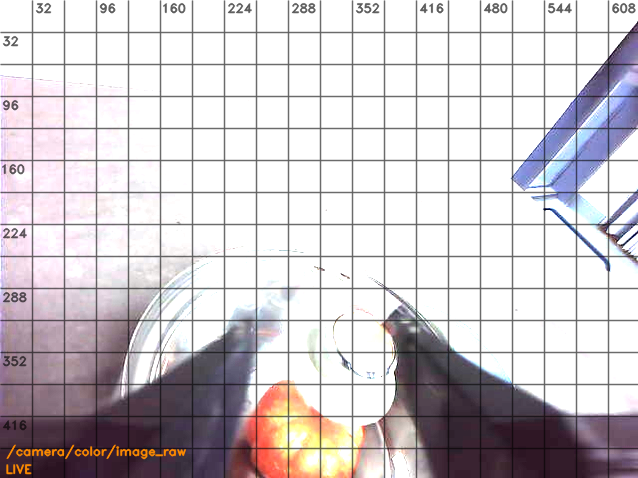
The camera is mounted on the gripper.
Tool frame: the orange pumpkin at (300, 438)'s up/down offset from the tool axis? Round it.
Down 15 cm.
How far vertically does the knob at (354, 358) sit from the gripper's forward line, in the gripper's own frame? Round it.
Down 8 cm.
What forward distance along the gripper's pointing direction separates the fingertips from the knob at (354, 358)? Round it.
9 cm.
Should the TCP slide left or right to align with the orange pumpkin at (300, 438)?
Left.
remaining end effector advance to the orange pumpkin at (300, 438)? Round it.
12 cm.
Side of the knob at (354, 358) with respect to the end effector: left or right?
Right.
